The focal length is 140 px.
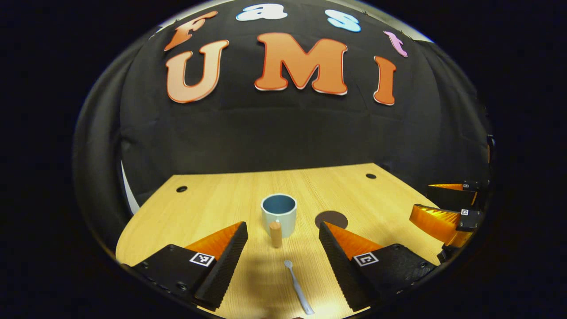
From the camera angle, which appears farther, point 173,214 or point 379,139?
point 379,139

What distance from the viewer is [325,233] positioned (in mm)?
113

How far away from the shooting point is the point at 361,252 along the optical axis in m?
0.07

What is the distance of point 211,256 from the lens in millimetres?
62

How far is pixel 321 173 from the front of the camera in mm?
623

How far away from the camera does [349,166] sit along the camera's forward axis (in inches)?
26.93

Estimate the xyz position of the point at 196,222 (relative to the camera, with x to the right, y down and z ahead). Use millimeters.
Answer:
(-254, 201, 329)

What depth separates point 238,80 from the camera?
452mm

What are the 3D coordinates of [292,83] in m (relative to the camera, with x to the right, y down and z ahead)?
(0.039, -0.351, 0.479)

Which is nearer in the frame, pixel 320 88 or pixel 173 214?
pixel 173 214

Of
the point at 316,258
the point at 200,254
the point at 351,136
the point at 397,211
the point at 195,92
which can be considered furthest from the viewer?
the point at 351,136

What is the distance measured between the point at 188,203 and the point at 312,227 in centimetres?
42.3

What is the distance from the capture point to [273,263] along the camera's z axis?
22.0cm

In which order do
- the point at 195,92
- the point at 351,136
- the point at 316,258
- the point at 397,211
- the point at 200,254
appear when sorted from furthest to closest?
1. the point at 351,136
2. the point at 195,92
3. the point at 397,211
4. the point at 316,258
5. the point at 200,254

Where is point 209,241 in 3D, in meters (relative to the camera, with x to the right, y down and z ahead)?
(-0.058, 0.072, 0.085)

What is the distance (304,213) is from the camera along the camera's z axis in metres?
0.38

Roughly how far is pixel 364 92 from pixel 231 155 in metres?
0.71

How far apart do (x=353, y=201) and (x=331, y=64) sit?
0.62 m

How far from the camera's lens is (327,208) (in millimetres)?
395

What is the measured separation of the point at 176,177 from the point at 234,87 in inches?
22.89

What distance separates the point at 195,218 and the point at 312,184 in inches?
17.62

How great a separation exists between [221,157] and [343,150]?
0.59 m

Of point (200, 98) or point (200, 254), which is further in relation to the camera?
point (200, 98)
